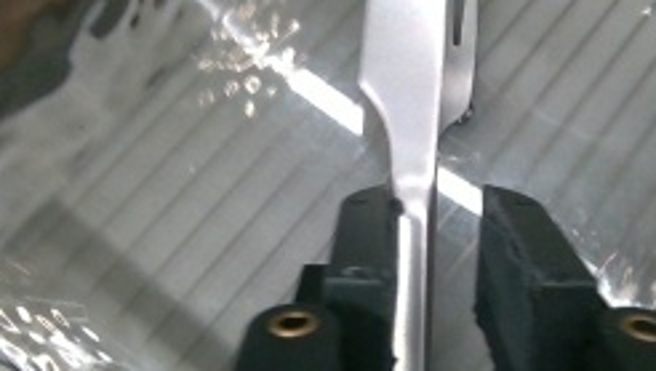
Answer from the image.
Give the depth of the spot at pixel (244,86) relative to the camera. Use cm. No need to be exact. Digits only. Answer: 17
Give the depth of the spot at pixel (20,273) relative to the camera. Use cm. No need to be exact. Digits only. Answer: 16
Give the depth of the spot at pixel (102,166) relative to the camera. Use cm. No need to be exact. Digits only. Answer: 17
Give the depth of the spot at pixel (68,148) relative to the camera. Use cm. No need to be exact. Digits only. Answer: 16
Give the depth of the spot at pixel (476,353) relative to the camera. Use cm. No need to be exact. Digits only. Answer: 15
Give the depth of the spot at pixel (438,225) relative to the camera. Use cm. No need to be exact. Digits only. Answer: 16
